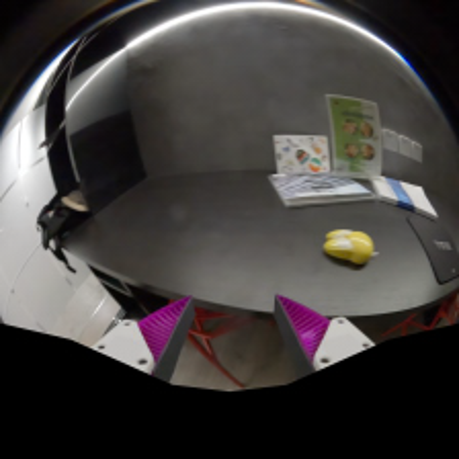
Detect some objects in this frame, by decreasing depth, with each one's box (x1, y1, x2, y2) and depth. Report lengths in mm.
white and blue booklet: [268, 174, 375, 207], 488 mm
green brochure: [326, 94, 381, 178], 415 mm
yellow computer mouse: [324, 230, 375, 264], 241 mm

